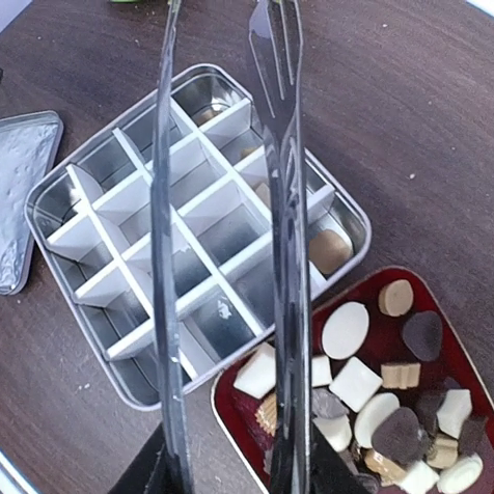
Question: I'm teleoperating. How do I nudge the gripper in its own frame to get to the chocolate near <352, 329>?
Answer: 0.077 m right, 0.050 m down and 0.115 m forward

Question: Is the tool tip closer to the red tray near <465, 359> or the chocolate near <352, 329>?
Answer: The chocolate

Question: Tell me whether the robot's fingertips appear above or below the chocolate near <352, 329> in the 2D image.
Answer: Below

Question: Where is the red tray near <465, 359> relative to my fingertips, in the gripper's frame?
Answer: 0.160 m right, 0.064 m down and 0.089 m forward

